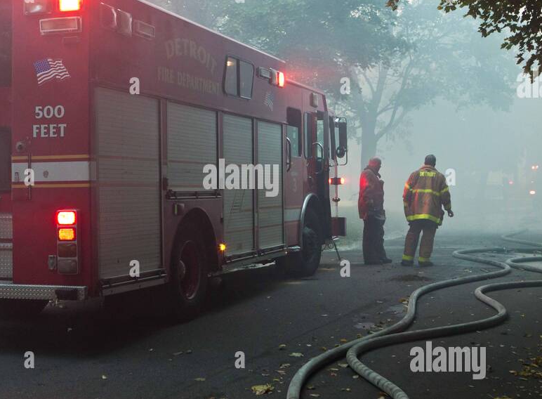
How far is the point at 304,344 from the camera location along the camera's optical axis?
8.04m

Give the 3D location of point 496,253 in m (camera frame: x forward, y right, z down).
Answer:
(18.18, 4.92, 1.19)

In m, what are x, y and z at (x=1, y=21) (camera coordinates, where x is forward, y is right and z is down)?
(8.16, -2.69, -1.78)

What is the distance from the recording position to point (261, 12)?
23.9 m

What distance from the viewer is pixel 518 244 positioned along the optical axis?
20.8 meters

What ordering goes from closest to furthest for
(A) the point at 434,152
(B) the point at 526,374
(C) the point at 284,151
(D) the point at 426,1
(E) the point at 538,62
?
(B) the point at 526,374 < (E) the point at 538,62 < (C) the point at 284,151 < (D) the point at 426,1 < (A) the point at 434,152

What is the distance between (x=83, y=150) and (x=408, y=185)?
30.0ft

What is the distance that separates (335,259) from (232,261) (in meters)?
7.42

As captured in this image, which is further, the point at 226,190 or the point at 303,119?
the point at 303,119

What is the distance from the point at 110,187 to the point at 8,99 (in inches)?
59.9

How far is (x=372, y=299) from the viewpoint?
11.0 meters

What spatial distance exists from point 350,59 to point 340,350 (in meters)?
19.5

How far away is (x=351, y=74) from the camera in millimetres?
30649

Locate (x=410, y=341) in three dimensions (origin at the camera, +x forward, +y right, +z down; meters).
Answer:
(8.08, 1.36, 1.39)

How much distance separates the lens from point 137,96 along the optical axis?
26.8 ft

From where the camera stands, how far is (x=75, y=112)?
24.1 feet

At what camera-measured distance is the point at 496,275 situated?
13361 millimetres

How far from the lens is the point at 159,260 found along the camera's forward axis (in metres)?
8.56

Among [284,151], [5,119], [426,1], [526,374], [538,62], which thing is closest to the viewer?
[526,374]

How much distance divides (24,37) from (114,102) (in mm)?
999

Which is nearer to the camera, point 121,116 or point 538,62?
point 121,116

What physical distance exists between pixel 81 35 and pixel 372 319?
15.0 feet

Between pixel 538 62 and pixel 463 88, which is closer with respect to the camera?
pixel 538 62
